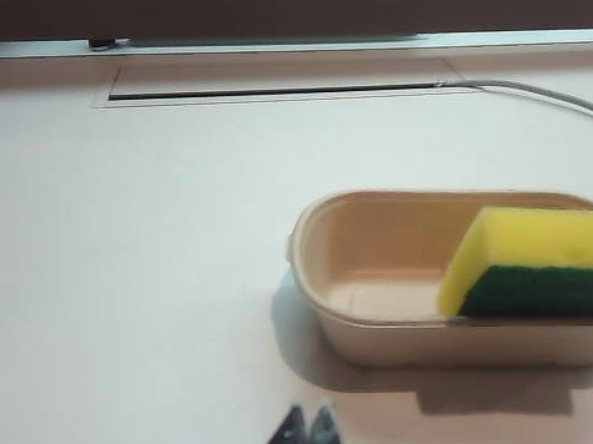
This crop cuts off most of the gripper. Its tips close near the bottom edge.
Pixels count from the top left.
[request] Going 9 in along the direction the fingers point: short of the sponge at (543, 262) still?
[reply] No.
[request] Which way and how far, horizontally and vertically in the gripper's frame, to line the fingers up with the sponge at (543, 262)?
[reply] Right by 2.9 in; down by 1.6 in.
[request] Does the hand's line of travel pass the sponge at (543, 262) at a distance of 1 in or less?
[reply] No.
